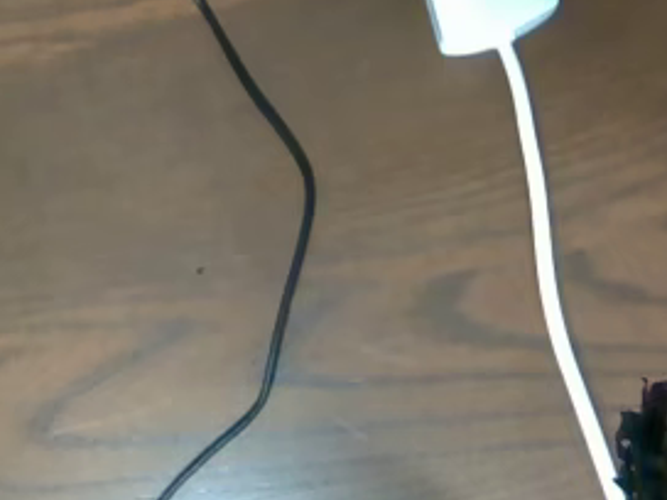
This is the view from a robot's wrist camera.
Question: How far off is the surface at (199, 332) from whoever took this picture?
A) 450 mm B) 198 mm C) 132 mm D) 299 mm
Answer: A

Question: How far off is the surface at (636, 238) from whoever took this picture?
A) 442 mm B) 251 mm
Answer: A

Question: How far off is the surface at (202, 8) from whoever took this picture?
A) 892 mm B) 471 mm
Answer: B

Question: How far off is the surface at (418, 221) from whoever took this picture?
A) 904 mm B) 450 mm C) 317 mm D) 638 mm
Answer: B

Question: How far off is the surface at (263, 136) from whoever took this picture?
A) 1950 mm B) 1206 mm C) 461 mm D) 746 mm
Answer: C

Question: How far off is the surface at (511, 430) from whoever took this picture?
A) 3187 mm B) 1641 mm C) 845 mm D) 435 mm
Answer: D

